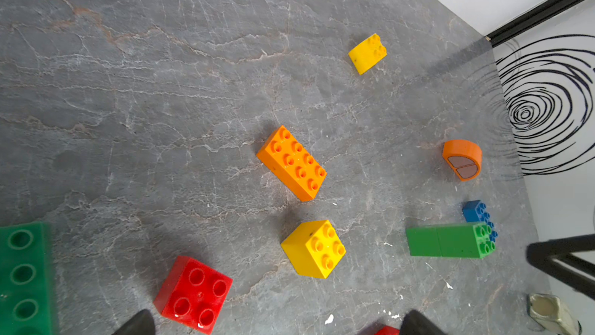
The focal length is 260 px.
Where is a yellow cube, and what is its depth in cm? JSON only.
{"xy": [313, 248], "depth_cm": 19.9}
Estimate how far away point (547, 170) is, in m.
0.605
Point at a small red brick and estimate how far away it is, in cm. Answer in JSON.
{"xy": [193, 294], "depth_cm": 14.8}
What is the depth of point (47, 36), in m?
0.169
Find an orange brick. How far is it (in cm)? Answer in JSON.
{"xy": [292, 161], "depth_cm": 22.8}
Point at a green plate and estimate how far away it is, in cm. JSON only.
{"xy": [5, 298], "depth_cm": 12.2}
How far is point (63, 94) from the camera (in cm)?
16.8
